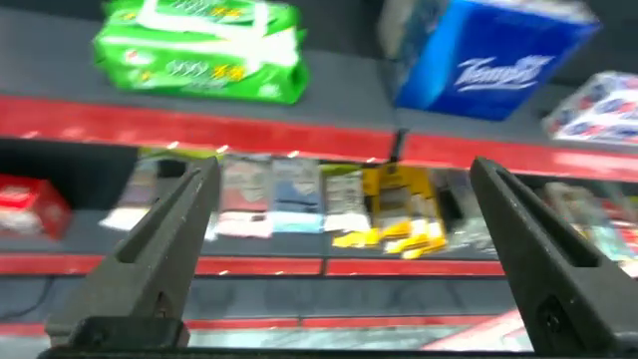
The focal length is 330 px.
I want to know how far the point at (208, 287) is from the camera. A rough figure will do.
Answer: 1.03m
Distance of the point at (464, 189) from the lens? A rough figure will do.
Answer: 0.86m
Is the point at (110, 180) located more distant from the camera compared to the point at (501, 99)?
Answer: yes
